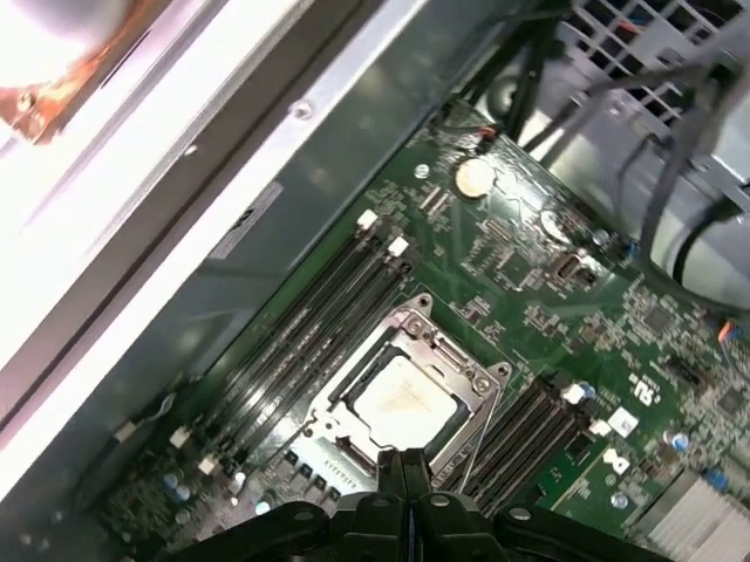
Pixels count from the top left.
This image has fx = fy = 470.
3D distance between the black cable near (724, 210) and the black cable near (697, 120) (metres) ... 0.11
